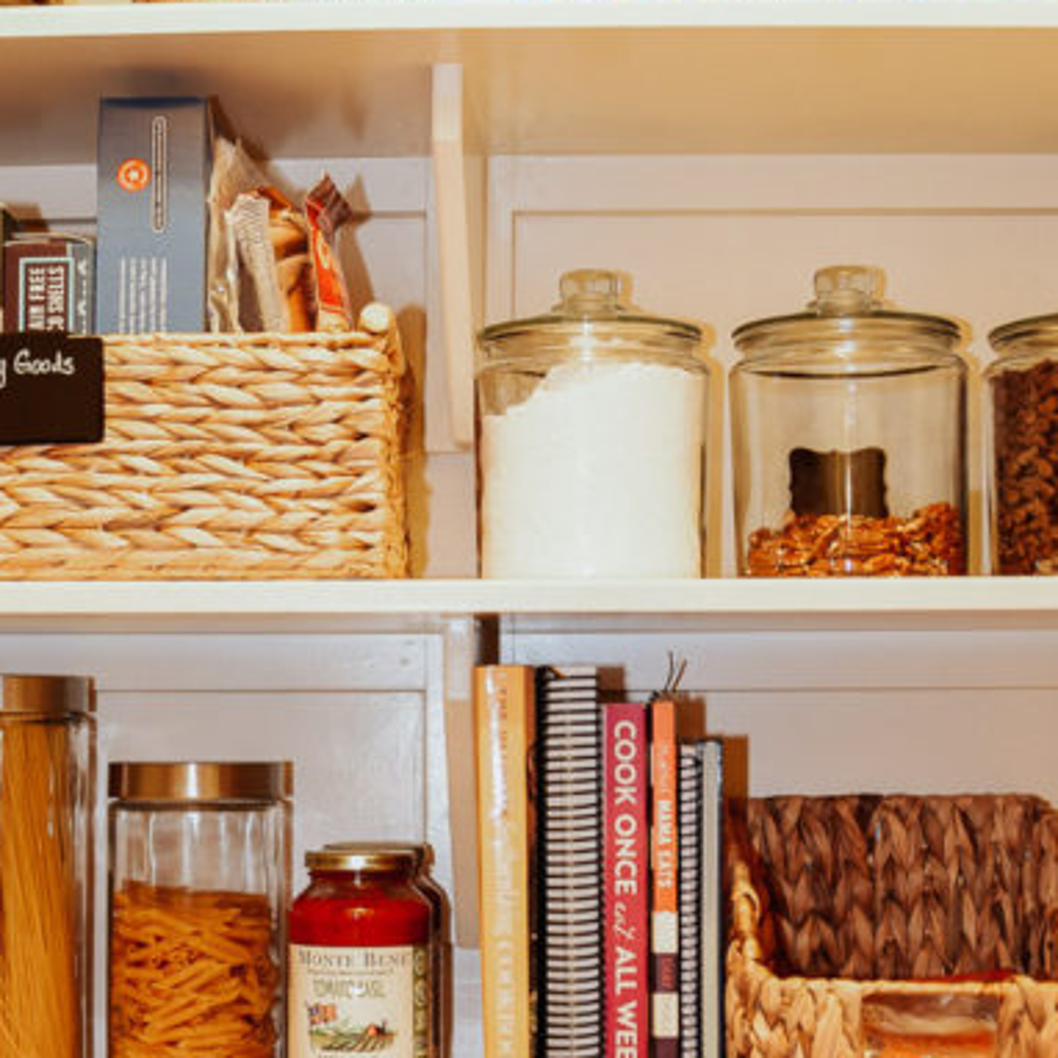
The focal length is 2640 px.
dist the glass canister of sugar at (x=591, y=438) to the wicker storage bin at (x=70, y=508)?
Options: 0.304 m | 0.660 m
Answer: 0.304 m
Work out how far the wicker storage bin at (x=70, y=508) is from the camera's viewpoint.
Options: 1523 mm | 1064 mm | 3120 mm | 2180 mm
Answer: 1523 mm
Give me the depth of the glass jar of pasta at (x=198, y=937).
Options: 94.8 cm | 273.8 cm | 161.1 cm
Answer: 161.1 cm
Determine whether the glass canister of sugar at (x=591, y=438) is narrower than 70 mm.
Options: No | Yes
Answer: No
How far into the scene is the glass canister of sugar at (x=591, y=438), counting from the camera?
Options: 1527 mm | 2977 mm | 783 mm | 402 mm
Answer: 1527 mm
